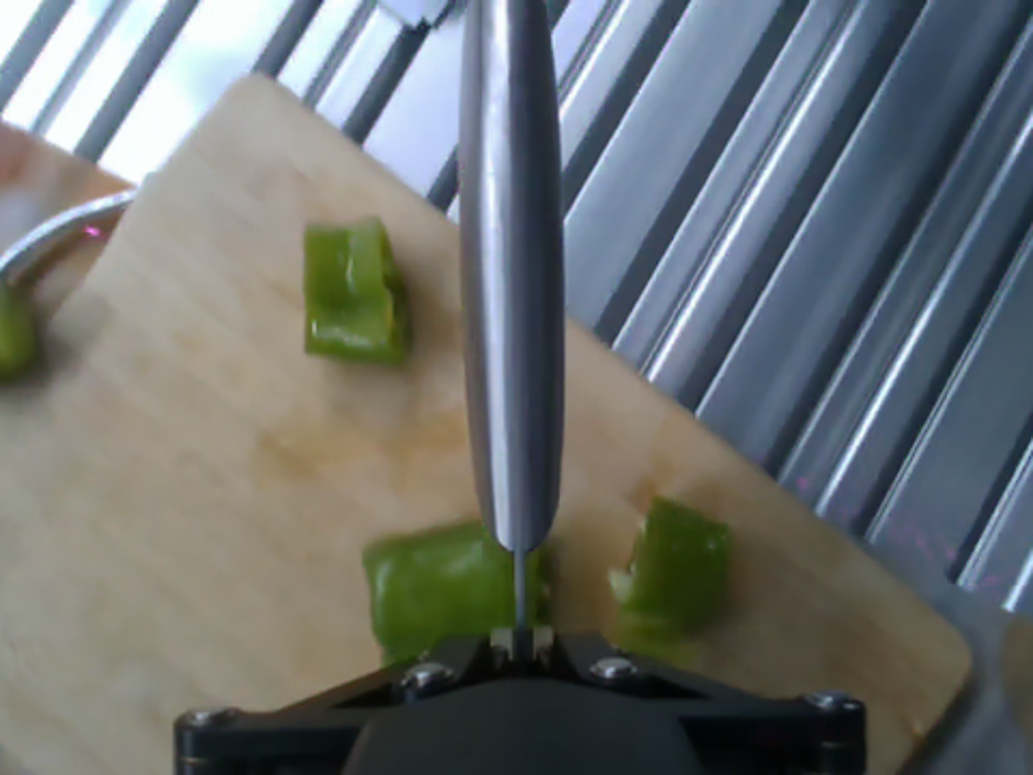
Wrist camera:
camera range to the cutting board at column 106, row 580:
13 inches.
